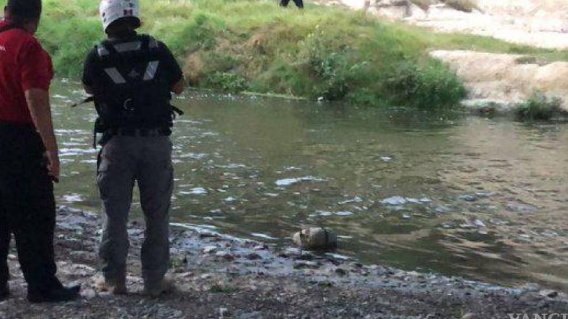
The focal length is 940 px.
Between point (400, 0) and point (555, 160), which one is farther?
point (400, 0)

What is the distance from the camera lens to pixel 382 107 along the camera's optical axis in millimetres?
22665

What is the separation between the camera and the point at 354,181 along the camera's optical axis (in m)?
13.3

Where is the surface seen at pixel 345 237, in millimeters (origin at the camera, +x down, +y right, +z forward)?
(841, 655, 10086)

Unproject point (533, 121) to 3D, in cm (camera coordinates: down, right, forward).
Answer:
(-85, 559, 2097)

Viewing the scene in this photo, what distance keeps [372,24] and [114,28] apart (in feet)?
67.4

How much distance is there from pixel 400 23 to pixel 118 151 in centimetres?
2360

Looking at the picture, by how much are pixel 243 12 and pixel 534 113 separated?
1016 cm

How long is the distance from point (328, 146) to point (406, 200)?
4336 millimetres

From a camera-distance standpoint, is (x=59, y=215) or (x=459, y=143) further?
(x=459, y=143)

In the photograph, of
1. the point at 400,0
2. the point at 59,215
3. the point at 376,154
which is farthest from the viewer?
the point at 400,0

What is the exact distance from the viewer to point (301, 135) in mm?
17476

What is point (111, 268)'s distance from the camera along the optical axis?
6.40 meters

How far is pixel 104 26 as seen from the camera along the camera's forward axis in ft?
20.0

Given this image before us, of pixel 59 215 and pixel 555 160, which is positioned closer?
pixel 59 215

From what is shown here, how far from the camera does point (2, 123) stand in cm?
595

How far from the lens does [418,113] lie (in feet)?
71.9

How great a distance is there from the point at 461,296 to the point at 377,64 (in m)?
16.8

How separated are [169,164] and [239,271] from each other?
6.27 ft

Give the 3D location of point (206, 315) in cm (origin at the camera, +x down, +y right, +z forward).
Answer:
(100, -49, 604)

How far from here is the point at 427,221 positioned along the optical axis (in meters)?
11.1

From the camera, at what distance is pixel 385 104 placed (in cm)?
2283

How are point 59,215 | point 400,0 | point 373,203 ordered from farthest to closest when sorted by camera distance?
1. point 400,0
2. point 373,203
3. point 59,215
